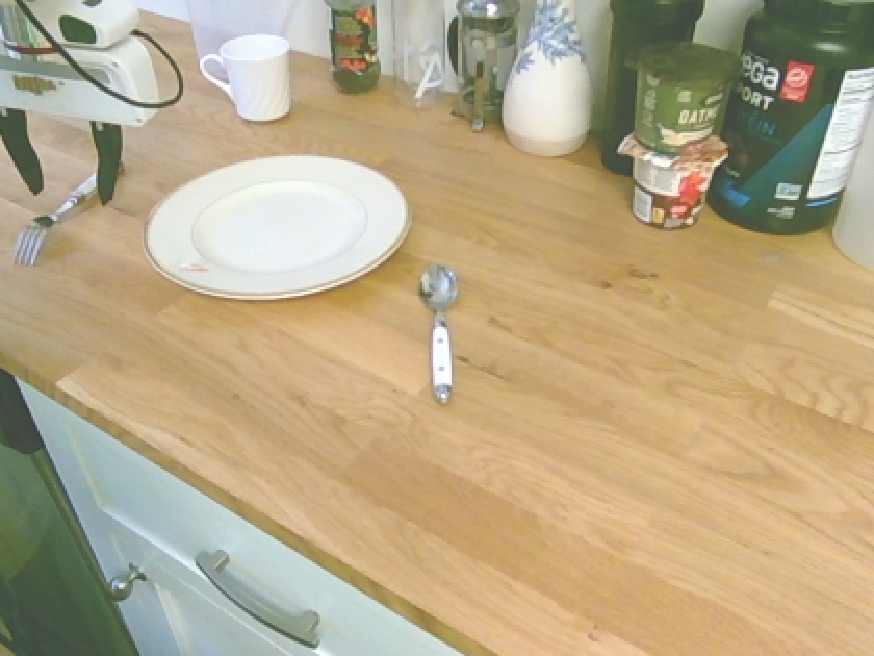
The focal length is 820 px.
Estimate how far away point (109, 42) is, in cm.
71.1
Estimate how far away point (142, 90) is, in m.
0.754
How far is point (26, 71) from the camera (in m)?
0.753
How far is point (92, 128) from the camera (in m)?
0.784
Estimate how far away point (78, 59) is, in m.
0.734
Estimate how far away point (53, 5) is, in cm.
69.7
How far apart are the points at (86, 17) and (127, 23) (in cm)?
3.8
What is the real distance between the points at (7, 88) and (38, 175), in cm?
10.7
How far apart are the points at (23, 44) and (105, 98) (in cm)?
7.8
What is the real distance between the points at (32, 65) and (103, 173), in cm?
11.5
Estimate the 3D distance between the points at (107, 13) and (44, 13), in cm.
5.0
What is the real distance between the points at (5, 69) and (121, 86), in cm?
11.6
